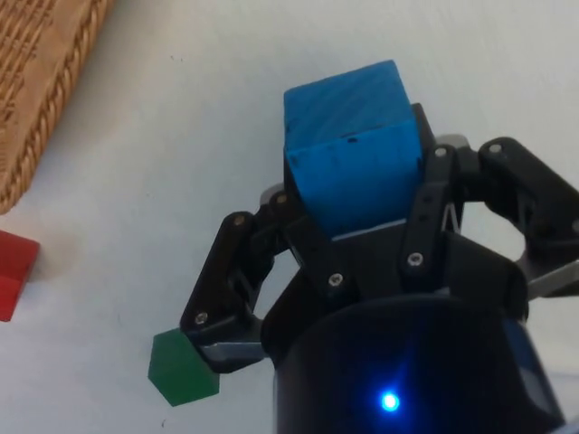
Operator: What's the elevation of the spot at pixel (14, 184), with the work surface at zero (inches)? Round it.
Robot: 3 inches
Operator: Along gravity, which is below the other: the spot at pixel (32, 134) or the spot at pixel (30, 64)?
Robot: the spot at pixel (30, 64)
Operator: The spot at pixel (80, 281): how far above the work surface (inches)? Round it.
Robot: 0 inches
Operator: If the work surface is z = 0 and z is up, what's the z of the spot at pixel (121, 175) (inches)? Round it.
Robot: 0 inches
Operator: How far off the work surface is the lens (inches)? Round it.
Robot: 15 inches
